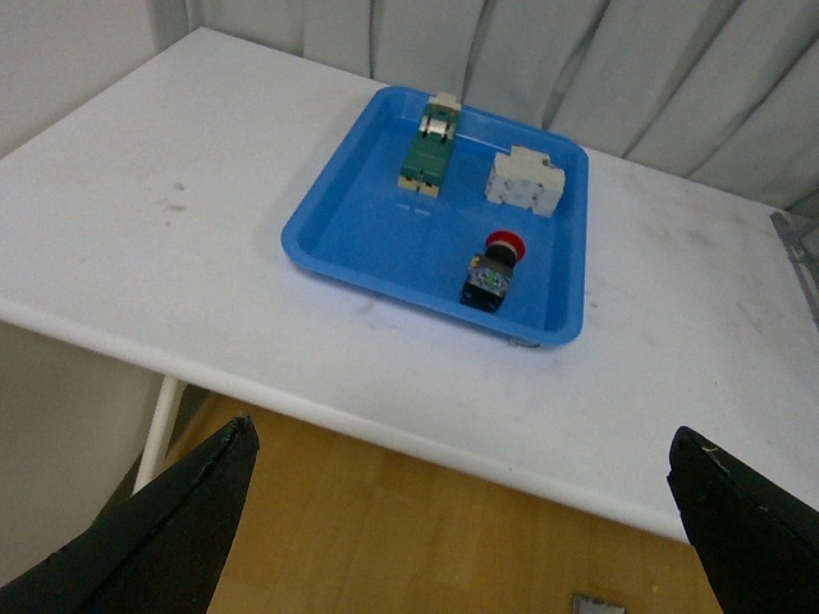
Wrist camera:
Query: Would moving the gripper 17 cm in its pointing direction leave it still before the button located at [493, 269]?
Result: Yep
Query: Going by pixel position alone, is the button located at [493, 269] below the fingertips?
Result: Nope
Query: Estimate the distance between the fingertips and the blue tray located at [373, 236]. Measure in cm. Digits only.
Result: 40
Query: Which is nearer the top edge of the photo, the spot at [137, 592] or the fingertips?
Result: The fingertips
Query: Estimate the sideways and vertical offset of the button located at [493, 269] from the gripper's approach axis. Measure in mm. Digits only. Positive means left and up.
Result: (-64, -117)
